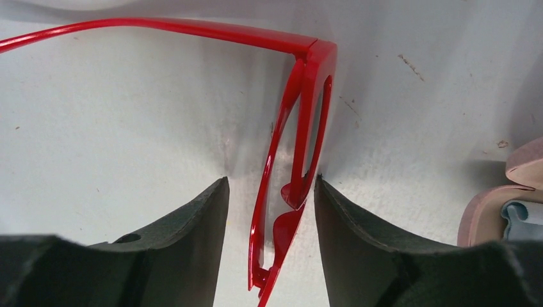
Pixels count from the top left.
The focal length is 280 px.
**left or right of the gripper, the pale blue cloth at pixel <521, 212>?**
Right

